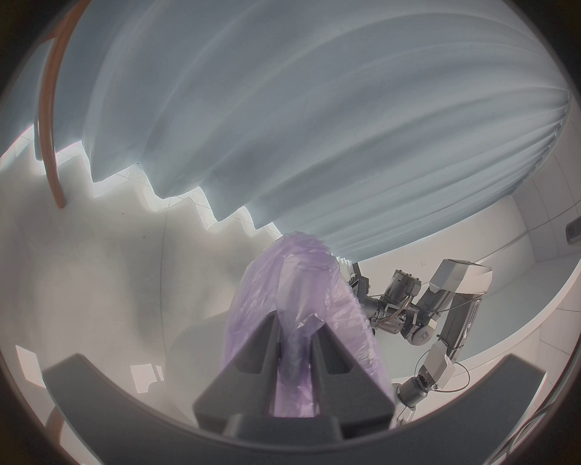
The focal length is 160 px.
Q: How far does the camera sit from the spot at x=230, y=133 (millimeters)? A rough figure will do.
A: 273 mm.
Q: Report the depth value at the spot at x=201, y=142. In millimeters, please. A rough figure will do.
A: I'd estimate 241 mm.
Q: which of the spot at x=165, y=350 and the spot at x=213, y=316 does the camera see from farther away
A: the spot at x=213, y=316
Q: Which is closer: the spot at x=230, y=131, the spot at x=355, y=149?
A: The spot at x=230, y=131, it seems.
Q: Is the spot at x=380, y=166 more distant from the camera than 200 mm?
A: Yes
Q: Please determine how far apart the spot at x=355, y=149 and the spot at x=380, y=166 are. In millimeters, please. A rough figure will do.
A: 98 mm
